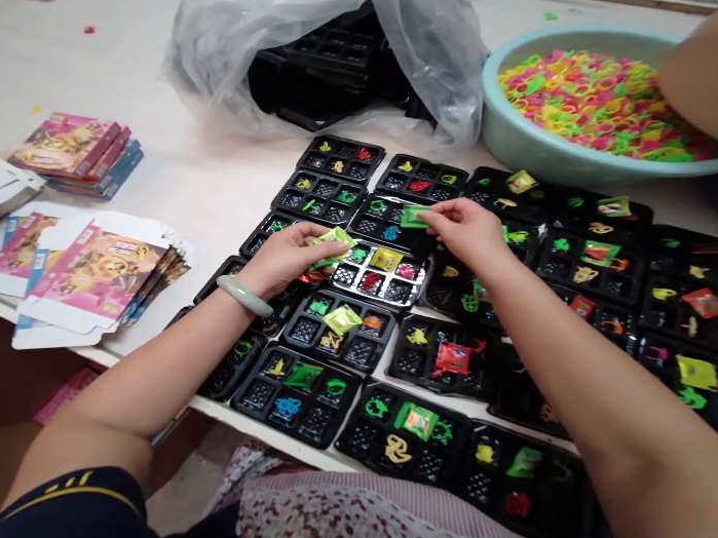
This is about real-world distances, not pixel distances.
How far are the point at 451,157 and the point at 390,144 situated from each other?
0.096 m

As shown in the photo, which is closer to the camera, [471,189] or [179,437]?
[471,189]

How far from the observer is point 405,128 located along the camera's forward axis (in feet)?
1.587

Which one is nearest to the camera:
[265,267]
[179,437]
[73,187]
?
[265,267]

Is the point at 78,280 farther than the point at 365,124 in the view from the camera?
No

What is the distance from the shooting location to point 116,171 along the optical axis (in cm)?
40.9

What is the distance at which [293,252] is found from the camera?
314 mm

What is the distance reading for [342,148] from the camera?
0.494m

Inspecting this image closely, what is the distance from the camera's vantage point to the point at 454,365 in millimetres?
389

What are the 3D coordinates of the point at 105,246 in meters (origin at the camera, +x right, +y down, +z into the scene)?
(-0.307, -0.034, 0.348)

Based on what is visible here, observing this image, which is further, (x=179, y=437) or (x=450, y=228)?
(x=179, y=437)

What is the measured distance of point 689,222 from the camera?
1.693 ft

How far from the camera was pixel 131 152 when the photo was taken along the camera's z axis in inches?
16.56

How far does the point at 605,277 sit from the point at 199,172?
1.896 feet

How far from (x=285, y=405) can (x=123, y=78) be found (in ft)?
2.534

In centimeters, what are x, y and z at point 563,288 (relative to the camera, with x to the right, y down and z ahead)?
(24.6, 2.8, 46.1)

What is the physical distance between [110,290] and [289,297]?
20.8cm

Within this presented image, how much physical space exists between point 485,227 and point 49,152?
541 millimetres

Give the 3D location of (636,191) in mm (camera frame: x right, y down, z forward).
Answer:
(371, -143, 509)

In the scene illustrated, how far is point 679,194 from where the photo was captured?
0.510 meters

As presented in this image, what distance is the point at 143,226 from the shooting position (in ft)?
1.210

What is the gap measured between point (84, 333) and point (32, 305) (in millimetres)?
79

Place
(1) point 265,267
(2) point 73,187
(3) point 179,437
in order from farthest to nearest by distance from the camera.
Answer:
(3) point 179,437 → (2) point 73,187 → (1) point 265,267
